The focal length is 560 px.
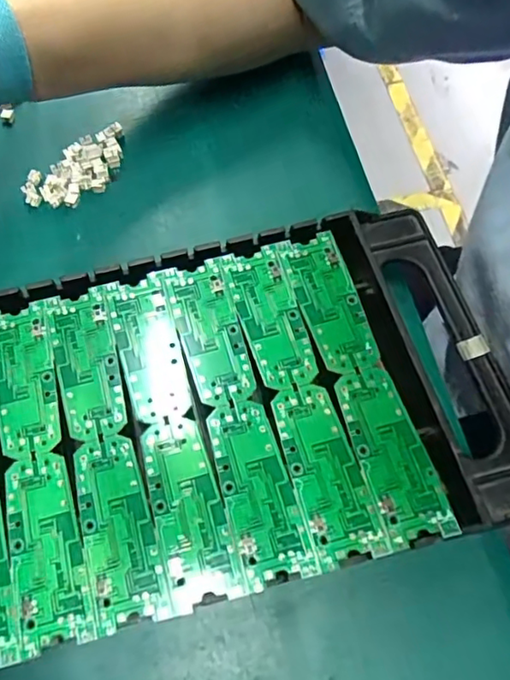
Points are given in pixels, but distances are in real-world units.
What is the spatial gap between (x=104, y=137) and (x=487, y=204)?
0.644 feet

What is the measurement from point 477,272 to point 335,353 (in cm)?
7.3

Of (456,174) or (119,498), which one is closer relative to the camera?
(119,498)

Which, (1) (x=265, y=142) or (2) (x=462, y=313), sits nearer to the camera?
(2) (x=462, y=313)

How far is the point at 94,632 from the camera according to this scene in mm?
193

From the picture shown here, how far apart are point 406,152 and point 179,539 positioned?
42.82 inches

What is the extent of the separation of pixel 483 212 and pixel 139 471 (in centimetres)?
17.3

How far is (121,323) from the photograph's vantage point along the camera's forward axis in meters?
0.230

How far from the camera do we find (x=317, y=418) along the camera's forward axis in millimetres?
224

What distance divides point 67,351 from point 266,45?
19.3cm

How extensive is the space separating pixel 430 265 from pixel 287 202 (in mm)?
92

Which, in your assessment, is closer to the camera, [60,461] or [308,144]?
[60,461]

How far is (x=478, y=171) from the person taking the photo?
4.042 feet

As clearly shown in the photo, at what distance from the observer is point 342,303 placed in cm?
24.2

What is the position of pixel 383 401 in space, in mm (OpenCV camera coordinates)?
(48, 22, 228)

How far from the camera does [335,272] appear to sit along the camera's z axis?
0.808 feet

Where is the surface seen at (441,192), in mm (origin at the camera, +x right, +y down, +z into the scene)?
(401, -329, 1257)

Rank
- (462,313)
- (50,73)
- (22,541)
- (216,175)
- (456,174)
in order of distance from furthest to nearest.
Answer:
(456,174) > (216,175) > (462,313) > (50,73) > (22,541)

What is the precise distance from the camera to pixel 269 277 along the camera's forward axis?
0.796 ft

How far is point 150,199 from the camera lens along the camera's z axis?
0.300 m

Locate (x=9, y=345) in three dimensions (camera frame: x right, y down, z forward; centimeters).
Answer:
(-10.2, 0.2, 22.3)

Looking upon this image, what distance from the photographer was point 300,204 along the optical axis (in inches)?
12.65

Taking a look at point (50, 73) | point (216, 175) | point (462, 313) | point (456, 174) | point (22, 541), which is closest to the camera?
point (22, 541)
